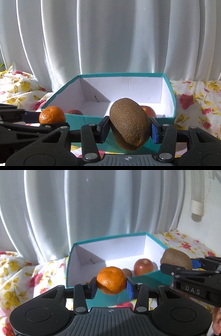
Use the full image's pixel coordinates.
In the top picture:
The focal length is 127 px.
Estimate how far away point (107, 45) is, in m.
0.451
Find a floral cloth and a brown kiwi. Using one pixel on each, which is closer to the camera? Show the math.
Floral cloth: pixel (219, 110), depth: about 33.3 cm
Brown kiwi: pixel (129, 124), depth: about 11.4 cm
Depths: 11.4 < 33.3
Closer: brown kiwi
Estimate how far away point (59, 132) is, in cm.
7.7
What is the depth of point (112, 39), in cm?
44.2
